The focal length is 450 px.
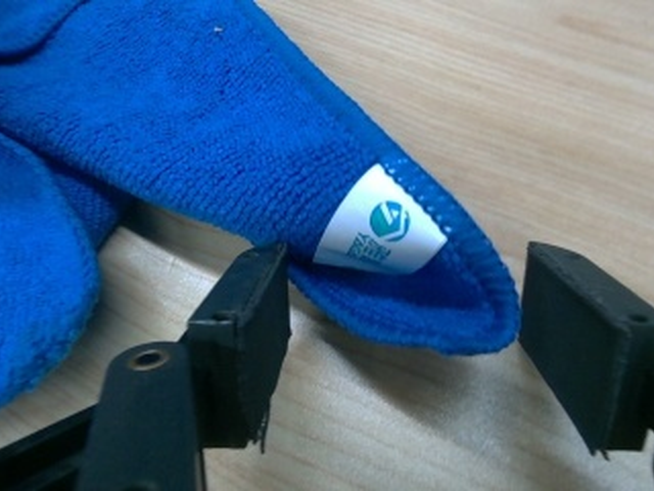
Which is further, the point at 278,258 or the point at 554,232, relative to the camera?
the point at 554,232

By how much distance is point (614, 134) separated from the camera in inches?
5.12

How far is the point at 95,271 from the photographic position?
11.2cm

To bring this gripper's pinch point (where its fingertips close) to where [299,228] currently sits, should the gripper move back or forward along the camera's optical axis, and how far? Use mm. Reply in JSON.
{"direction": "back", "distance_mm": 18}

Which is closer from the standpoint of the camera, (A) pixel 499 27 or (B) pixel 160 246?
(B) pixel 160 246

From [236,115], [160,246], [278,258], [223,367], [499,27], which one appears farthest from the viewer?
[499,27]

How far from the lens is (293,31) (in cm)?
17.4

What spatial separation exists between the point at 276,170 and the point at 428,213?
0.034 meters

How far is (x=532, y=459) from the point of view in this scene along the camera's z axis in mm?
93

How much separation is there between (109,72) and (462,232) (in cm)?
12.3

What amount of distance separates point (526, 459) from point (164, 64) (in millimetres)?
144

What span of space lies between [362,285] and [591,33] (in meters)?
0.136

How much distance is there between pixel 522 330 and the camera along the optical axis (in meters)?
0.097

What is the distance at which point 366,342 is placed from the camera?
0.109 metres

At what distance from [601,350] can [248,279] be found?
0.193 ft

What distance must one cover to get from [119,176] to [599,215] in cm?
13.4

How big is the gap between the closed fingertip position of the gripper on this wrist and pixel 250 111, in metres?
0.055

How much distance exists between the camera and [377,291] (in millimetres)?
93

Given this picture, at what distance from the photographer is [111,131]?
0.446 ft

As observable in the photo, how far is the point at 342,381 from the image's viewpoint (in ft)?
0.352

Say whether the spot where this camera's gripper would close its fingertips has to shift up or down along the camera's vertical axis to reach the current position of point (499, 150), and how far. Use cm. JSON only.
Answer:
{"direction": "up", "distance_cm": 3.6}

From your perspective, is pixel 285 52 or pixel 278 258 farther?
pixel 285 52

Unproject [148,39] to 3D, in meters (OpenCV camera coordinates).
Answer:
(-0.057, -0.066, 0.148)

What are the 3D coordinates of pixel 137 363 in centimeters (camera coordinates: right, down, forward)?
(-2.7, 1.7, 6.6)

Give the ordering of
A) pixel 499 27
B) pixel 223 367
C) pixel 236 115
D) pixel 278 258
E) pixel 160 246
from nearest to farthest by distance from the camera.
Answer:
pixel 223 367 < pixel 278 258 < pixel 236 115 < pixel 160 246 < pixel 499 27

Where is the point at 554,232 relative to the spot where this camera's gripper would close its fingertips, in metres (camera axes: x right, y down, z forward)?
(0.044, -0.010, 0.006)

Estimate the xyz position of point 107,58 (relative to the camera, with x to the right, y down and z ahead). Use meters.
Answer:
(-0.071, -0.061, 0.150)
